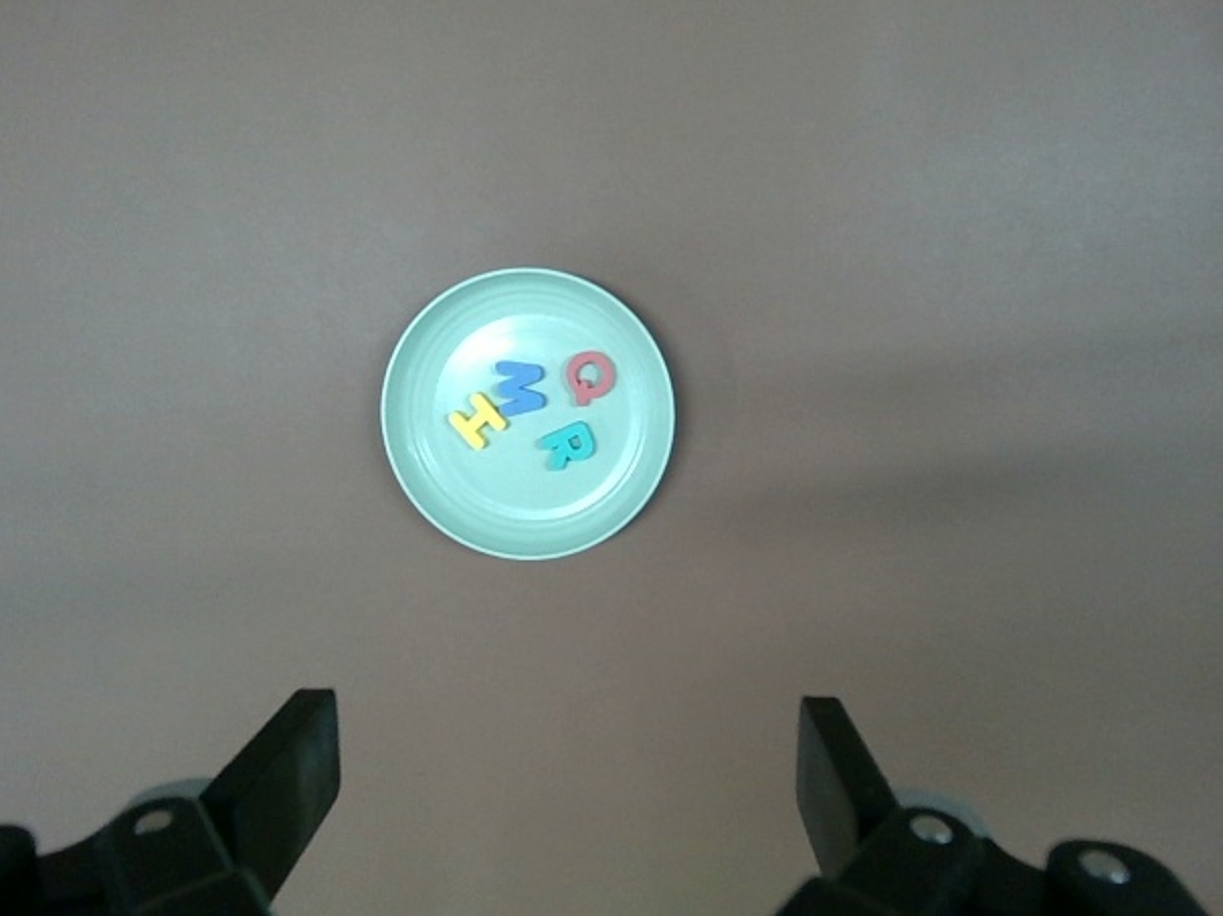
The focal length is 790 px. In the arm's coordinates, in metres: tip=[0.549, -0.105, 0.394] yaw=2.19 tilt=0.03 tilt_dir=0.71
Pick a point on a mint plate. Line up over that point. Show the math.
Mint plate: pixel (542, 516)
Spot straight below the gripper: (603, 463)
Error right in the picture: about -0.045 m
Error up in the picture: about -0.037 m
Picture right, in the arm's axes = (cos(yaw), sin(yaw)) = (cos(2.19), sin(2.19)) = (-0.580, 0.814)
Picture up, in the arm's axes = (-sin(yaw), cos(yaw)) = (-0.814, -0.580)
Move = error right * picture right + error up * picture up = -0.045 * (-0.580, 0.814) + (-0.037) * (-0.814, -0.580) = (0.056, -0.015) m
Goal = tip + move = (0.549, -0.105) + (0.056, -0.015) = (0.605, -0.120) m
Length of the move = sqrt(0.056^2 + (-0.015)^2) = 0.058 m
Already lined up (within 0.02 m)? 0.058 >= 0.02, so no
